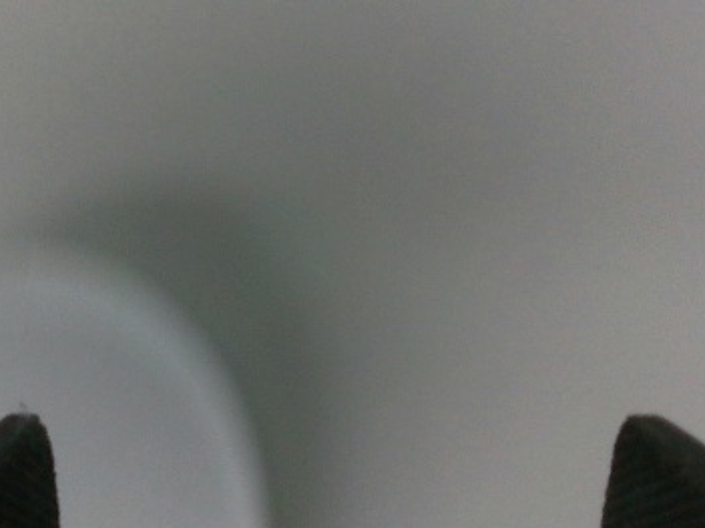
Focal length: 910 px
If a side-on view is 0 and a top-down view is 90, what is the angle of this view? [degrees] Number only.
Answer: 75
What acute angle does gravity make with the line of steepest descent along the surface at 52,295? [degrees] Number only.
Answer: 88
